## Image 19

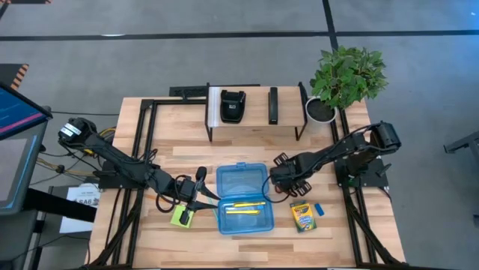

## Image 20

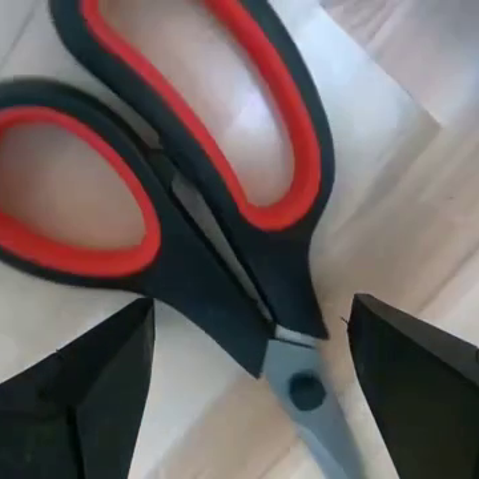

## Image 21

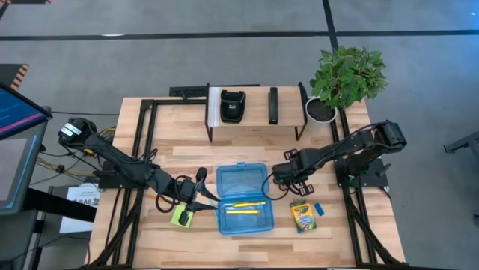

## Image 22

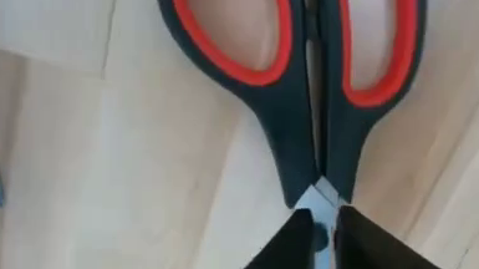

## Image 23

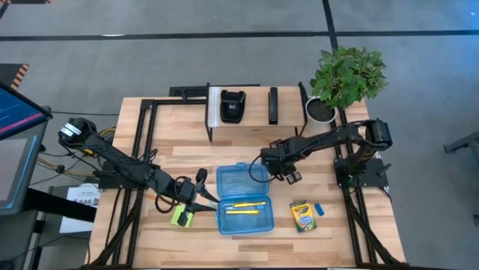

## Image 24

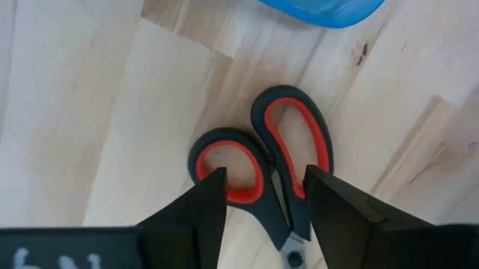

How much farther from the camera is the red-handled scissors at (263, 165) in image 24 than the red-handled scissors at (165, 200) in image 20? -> 1.6 inches
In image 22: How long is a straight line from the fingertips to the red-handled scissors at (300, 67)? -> Approximately 1.8 inches
